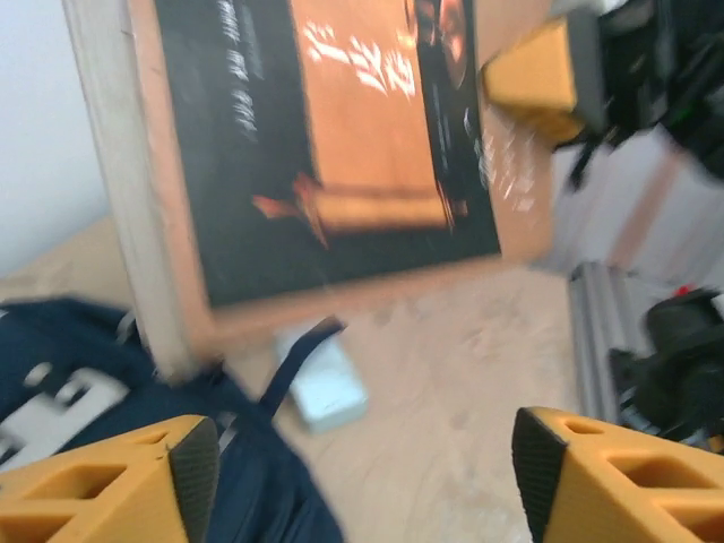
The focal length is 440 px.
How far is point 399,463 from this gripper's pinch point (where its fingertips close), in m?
0.341

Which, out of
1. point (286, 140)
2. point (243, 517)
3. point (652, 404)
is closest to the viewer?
point (286, 140)

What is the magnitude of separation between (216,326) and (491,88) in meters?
0.142

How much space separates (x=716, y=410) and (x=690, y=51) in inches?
12.03

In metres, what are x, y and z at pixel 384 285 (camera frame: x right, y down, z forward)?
(0.009, 0.005, 0.145)

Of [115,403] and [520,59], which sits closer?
[520,59]

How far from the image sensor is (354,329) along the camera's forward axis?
0.533 m

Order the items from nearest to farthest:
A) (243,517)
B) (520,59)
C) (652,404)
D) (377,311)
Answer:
(520,59), (243,517), (652,404), (377,311)

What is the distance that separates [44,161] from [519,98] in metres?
0.686

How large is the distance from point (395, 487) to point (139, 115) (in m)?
0.369

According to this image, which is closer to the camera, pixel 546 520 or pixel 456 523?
pixel 546 520

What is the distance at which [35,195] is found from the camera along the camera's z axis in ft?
2.060

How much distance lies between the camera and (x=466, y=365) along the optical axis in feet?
1.655

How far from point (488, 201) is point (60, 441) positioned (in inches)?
13.30

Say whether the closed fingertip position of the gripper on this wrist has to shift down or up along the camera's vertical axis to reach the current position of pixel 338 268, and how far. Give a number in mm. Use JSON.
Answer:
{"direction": "up", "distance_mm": 35}

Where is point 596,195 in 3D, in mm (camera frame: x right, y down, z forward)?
(359, -115, 663)

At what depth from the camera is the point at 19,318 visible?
1.329 ft

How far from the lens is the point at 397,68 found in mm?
150

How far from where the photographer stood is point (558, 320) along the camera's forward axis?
58.7 cm

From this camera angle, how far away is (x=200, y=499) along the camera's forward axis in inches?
3.43

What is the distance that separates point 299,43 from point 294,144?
0.030 meters

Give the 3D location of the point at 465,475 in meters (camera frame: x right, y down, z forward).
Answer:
(0.097, 0.184, 0.399)

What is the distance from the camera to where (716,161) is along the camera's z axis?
25.6cm

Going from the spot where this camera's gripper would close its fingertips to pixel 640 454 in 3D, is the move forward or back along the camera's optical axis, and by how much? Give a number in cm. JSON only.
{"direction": "back", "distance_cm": 2.3}

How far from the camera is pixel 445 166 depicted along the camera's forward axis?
6.55 inches

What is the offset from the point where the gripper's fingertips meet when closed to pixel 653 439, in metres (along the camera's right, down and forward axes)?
(0.047, -0.007, -0.020)

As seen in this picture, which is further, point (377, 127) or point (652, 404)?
point (652, 404)
